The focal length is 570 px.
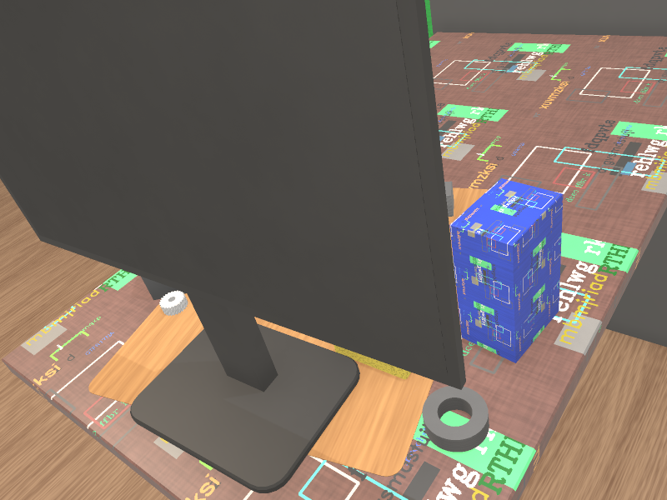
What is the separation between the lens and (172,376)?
0.657 m

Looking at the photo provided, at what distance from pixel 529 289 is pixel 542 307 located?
51 mm

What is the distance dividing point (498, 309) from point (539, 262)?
59mm

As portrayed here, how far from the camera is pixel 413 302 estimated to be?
1.181 ft

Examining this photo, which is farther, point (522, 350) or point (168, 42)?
point (522, 350)

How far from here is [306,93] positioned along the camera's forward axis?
0.303m

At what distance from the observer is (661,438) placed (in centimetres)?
136.2

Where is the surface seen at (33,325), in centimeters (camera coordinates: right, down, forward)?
(-117.3, 29.5, 224.3)

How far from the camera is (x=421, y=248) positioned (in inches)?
12.85

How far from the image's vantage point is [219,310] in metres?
0.547

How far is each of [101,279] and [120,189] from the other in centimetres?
207.5

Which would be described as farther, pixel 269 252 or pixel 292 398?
pixel 292 398

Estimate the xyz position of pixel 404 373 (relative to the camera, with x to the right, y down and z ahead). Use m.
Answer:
(0.073, 0.127, 0.588)

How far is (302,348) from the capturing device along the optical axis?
2.125 feet

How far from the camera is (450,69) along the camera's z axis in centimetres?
121.3

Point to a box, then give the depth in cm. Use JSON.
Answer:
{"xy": [508, 266], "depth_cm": 51.0}

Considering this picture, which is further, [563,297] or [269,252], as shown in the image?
[563,297]

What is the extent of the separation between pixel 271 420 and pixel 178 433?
0.323 feet
